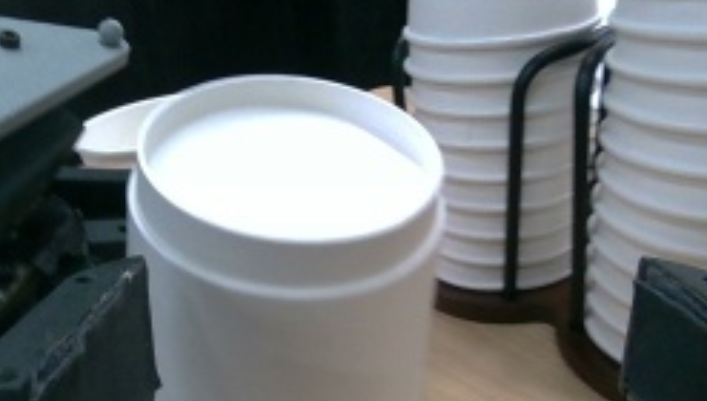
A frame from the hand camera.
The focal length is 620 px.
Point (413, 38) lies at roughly 0.28 m from the camera.
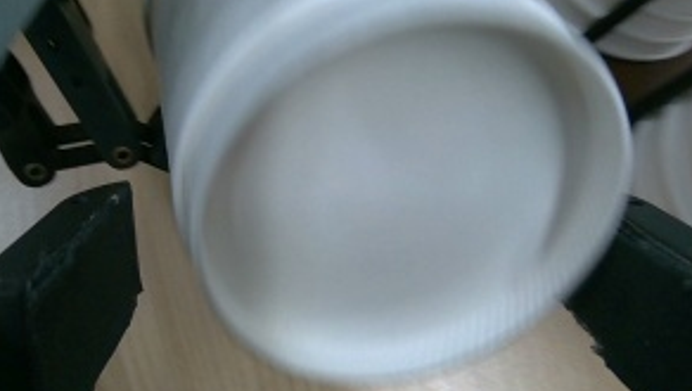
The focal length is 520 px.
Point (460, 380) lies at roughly 0.19 m from the camera.
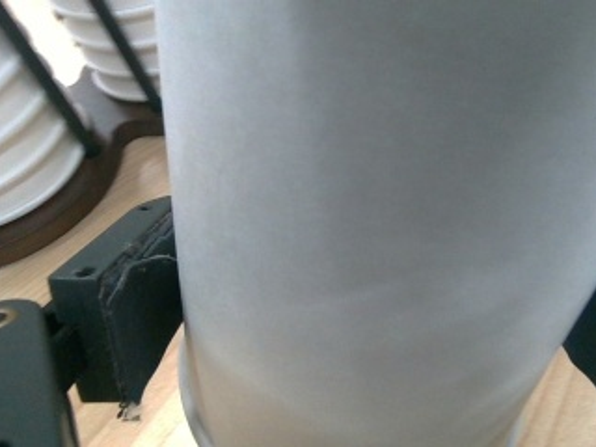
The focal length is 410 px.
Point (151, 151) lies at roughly 0.20 m from the camera.
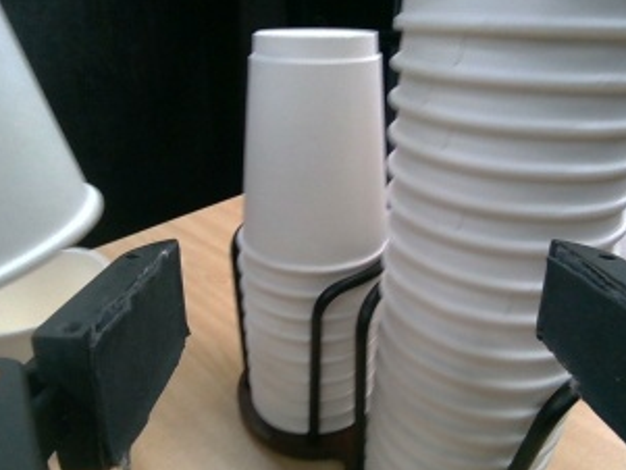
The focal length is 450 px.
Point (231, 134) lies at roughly 1.46 m from the camera.
